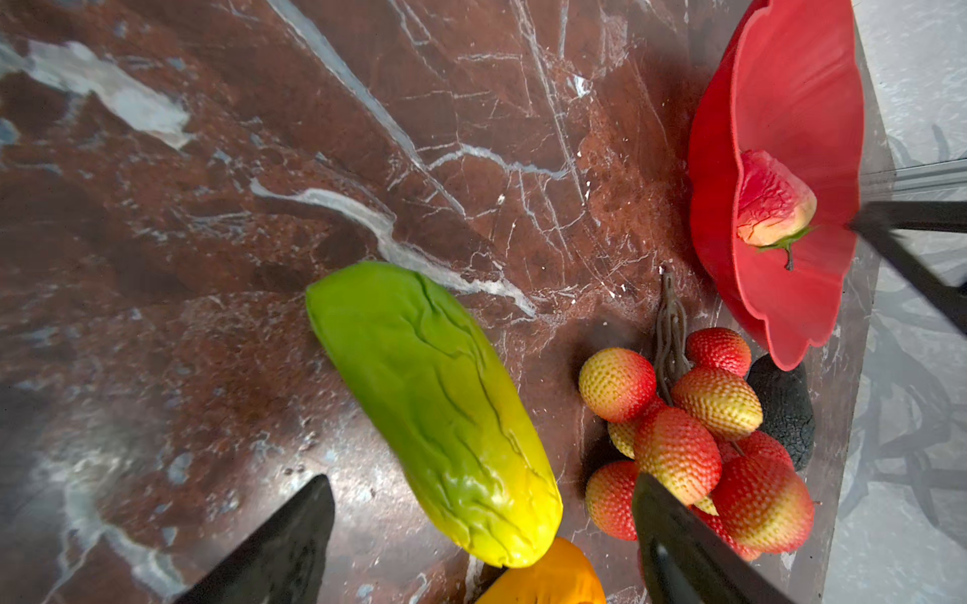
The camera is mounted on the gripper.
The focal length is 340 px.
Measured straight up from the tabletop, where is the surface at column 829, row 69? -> Measured up from the tabletop, the surface at column 829, row 69 is at 0.04 m.
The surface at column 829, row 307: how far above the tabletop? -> Relative to the tabletop, the height of the surface at column 829, row 307 is 0.05 m.
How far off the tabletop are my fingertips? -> The fingertips are 0.06 m off the tabletop.
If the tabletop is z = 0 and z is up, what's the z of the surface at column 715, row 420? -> The surface at column 715, row 420 is 0.06 m above the tabletop.
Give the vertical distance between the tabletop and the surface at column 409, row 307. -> Measured up from the tabletop, the surface at column 409, row 307 is at 0.03 m.
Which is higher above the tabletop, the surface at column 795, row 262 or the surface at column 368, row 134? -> Of the surface at column 795, row 262 and the surface at column 368, row 134, the surface at column 795, row 262 is higher.
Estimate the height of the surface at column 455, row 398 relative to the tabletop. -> Measured up from the tabletop, the surface at column 455, row 398 is at 0.04 m.
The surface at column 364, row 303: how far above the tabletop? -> Measured up from the tabletop, the surface at column 364, row 303 is at 0.03 m.
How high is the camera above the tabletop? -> The lens's height over the tabletop is 0.13 m.
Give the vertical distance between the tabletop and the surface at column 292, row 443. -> Relative to the tabletop, the height of the surface at column 292, row 443 is 0.00 m.
